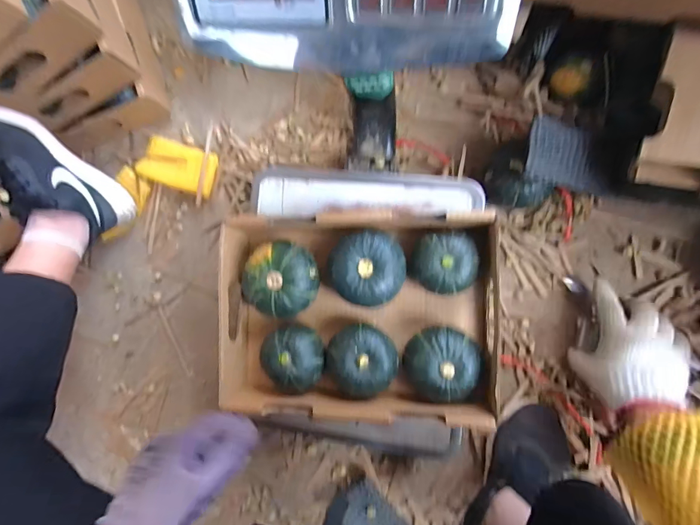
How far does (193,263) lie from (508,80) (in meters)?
0.536

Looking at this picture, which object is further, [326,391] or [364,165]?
[364,165]

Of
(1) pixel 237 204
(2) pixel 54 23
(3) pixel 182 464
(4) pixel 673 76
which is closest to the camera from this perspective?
(3) pixel 182 464

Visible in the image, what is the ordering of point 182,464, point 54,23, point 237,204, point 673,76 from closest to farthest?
1. point 182,464
2. point 673,76
3. point 54,23
4. point 237,204

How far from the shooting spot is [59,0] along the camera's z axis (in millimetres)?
432

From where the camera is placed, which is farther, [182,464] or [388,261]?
[388,261]

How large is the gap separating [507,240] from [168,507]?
483 millimetres

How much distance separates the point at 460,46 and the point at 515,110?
0.299m

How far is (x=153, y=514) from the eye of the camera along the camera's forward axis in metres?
0.301

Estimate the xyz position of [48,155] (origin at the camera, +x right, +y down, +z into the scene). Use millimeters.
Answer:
(-412, -147, 532)

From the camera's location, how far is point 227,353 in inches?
17.58

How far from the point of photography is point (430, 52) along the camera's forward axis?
0.885 ft

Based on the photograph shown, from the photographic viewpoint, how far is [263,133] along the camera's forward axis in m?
0.602

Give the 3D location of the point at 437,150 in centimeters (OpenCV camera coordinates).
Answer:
(12.5, -16.0, 55.6)

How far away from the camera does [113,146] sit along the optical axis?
0.640 metres

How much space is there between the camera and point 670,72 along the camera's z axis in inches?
15.43

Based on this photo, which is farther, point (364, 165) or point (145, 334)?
point (145, 334)

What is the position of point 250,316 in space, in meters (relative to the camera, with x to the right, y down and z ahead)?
(-0.128, 0.070, 0.504)

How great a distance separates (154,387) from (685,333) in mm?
749

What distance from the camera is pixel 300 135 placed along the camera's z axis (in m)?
0.590

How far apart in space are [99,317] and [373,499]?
51.4 centimetres

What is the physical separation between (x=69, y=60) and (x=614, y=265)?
2.491ft

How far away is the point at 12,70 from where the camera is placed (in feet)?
1.560
